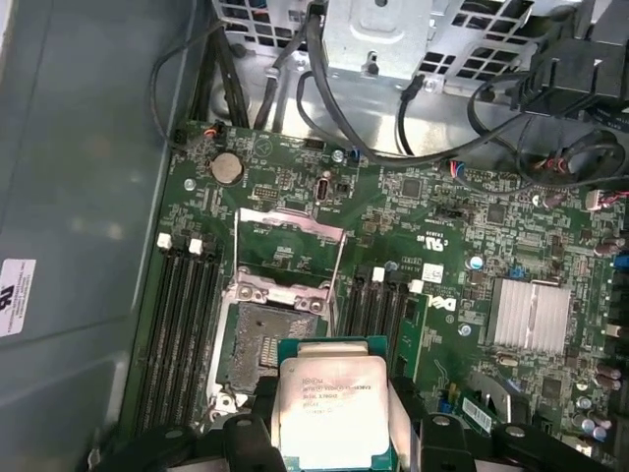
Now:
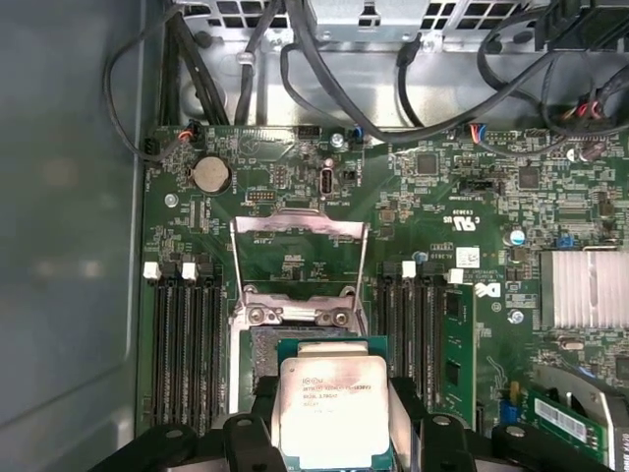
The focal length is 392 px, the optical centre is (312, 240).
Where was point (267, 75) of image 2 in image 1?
[288, 89]
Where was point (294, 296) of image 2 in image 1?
[279, 281]
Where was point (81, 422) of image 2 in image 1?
[90, 353]
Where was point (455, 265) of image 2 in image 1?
[420, 278]
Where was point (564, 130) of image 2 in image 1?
[531, 179]
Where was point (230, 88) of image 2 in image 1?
[255, 96]
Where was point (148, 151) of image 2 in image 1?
[177, 140]
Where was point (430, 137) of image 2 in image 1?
[418, 165]
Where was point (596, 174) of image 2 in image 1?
[554, 220]
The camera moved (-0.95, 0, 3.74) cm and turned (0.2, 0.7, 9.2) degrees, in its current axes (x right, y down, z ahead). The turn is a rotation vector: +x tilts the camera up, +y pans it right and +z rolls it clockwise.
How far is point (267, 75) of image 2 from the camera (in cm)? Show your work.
In image 1: (288, 89)
Lens distortion: small
With the camera's turn undone = (288, 89) rotated by (-0.2, -0.7, -9.2) degrees = (260, 97)
Disparity in y = 97 - 75 = 22 px
Pixels from centre = 97 - 240 = -143 px
Depth = (focal length × move down - pixels from centre × move ahead) / disparity = (392 × 0 - (-143) × 3.74) / 22 = (0 - (-534.82)) / 22 = 534.82 / 22 = 24.3 cm
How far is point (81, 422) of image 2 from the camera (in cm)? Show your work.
In image 1: (90, 353)
Lens distortion: small
With the camera's turn undone = (90, 353) rotated by (-0.2, -0.7, -9.2) degrees = (105, 390)
Disparity in y = 390 - 422 = -32 px
Pixels from centre = 390 - 240 = 150 px
Depth = (focal length × move down - pixels from centre × move ahead) / disparity = (392 × 0 - 150 × 3.74) / (-32) = (0 - 561) / (-32) = -561 / (-32) = 17.5 cm
